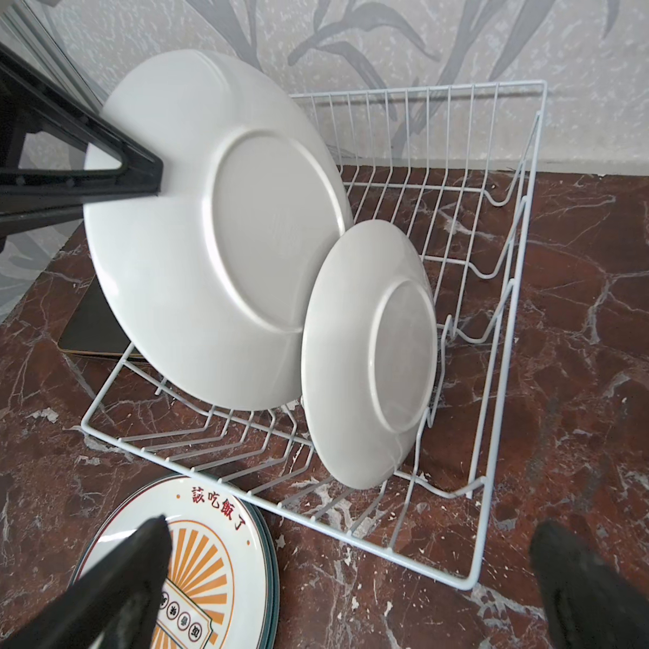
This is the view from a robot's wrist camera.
To point right at the white plate located at 209,255, I need to shift 6.3 centimetres to the left and 3.7 centimetres up.
The forward offset of the white plate located at 209,255 from the gripper's fingertips along the gripper's axis is 11.1 centimetres.
